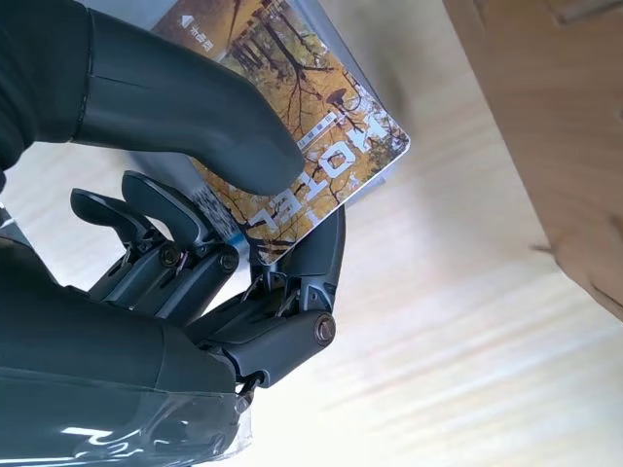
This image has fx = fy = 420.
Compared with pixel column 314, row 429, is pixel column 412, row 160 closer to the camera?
Yes
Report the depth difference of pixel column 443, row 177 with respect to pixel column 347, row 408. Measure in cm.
-3.1 centimetres
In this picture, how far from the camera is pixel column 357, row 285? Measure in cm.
20.3 centimetres
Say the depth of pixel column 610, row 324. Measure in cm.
20.3 centimetres
